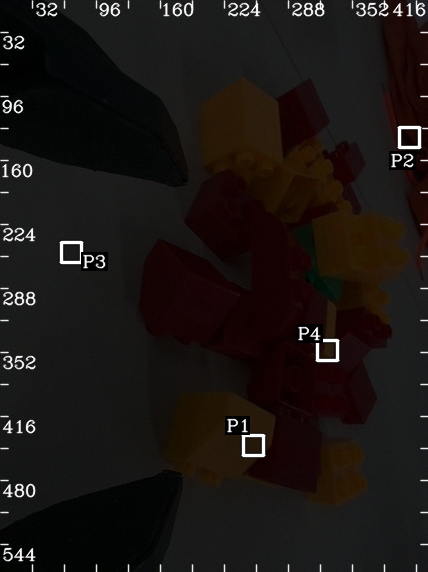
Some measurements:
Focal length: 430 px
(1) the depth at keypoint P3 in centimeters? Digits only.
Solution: 14.8
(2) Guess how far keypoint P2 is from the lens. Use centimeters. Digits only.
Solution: 52.2
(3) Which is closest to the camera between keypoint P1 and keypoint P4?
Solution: keypoint P1
